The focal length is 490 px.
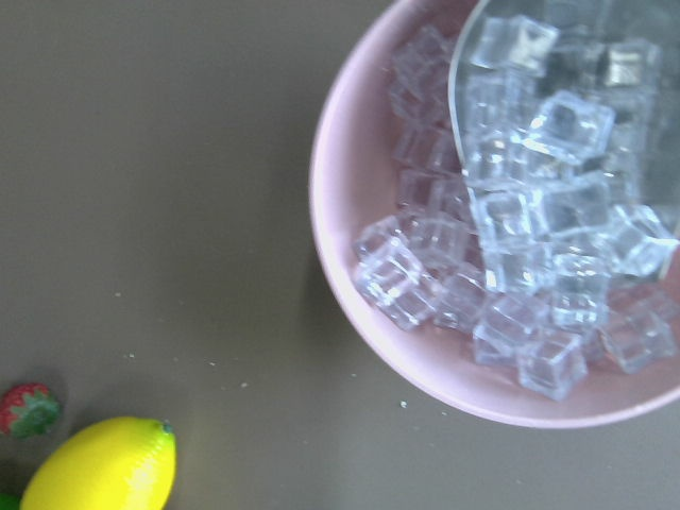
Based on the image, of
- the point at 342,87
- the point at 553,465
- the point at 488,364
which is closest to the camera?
the point at 342,87

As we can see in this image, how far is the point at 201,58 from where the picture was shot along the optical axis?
0.306 metres

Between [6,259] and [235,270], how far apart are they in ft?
0.498

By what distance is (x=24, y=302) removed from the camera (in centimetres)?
32.0

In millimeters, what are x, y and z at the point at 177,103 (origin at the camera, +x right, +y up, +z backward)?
(-102, 94, -308)

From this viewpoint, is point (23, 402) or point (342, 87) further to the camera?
point (23, 402)

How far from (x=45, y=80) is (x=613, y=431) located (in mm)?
417

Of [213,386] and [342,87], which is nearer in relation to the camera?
[342,87]

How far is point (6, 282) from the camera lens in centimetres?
32.0

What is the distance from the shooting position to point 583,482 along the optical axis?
11.78 inches

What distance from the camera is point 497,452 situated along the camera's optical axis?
0.303m

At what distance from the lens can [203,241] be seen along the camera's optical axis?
311 mm

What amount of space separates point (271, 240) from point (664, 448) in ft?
0.889

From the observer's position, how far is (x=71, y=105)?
0.313m

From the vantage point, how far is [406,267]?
24.3 centimetres

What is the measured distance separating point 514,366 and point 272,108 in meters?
0.203

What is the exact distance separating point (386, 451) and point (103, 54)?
0.308 meters

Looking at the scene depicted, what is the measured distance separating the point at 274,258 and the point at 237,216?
36 millimetres

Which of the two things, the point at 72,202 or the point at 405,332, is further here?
the point at 72,202

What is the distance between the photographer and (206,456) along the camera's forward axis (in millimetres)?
315

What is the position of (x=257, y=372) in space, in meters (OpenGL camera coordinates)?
(-0.052, -0.076, -0.312)

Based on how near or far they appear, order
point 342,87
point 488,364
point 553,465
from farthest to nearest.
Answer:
1. point 553,465
2. point 488,364
3. point 342,87

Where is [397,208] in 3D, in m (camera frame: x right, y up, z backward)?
(0.031, 0.024, -0.260)
